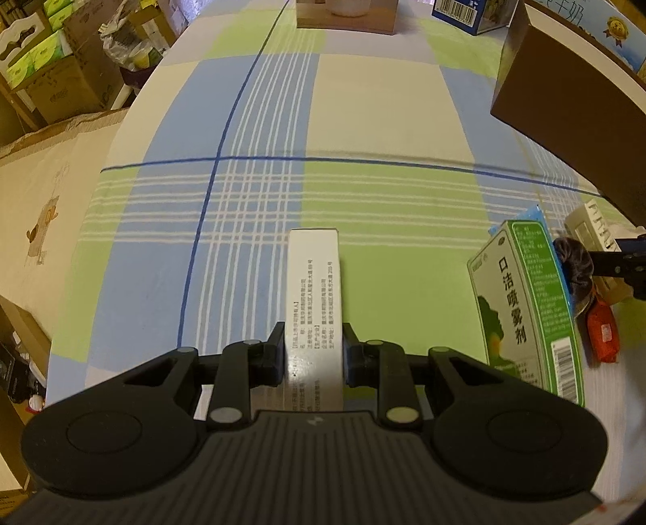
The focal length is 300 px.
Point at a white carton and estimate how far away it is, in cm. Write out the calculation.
Pixel: (314, 299)
Endpoints: (285, 320), (342, 319)
Span in pixels = √((342 − 285)² + (320 − 319)²) = 57 px
Physical span ≈ 2.6 cm
Distance = focal length × physical span ÷ span in pixels = 300 × 2.6 ÷ 57 = 13.7 cm
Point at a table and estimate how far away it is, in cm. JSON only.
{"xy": [363, 121], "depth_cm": 24.5}
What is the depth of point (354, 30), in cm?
32.5
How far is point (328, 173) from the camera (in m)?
0.22
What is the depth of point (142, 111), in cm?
26.0
